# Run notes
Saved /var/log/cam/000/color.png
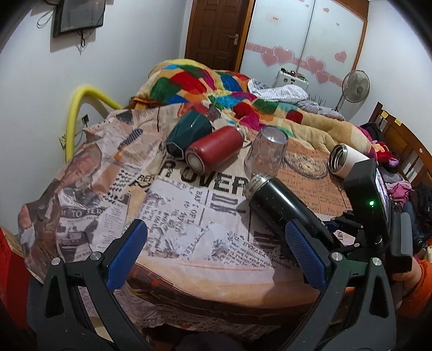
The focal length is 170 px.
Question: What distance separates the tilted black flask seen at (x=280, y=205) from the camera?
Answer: 202 millimeters

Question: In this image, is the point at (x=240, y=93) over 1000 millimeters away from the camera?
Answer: no

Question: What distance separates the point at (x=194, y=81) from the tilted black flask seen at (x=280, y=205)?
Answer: 686 millimeters

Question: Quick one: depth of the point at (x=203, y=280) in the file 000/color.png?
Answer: 181 millimeters

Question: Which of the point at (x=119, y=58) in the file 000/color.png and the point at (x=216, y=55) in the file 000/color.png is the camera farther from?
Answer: the point at (x=216, y=55) in the file 000/color.png

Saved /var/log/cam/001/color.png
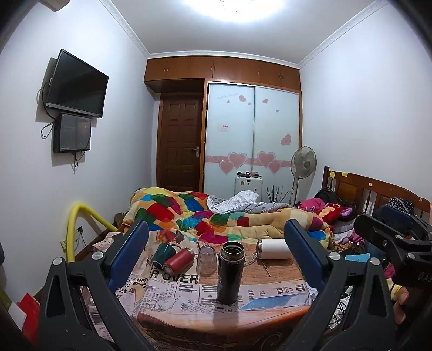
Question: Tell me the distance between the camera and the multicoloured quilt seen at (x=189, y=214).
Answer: 1184 millimeters

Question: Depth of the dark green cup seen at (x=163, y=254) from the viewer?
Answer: 513 millimeters

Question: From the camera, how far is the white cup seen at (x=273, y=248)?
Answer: 544 millimeters

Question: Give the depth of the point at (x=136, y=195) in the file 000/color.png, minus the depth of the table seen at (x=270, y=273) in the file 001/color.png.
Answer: -166 millimeters

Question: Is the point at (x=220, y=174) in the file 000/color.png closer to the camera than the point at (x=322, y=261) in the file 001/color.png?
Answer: no

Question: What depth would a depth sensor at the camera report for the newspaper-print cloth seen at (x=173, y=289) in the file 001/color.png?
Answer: 416 millimeters

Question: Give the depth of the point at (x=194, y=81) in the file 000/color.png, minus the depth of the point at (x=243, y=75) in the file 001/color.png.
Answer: -1537 millimeters

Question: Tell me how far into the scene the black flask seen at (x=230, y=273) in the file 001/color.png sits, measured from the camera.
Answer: 342 millimeters

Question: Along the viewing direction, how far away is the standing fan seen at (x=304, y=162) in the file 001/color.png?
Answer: 1897 millimeters

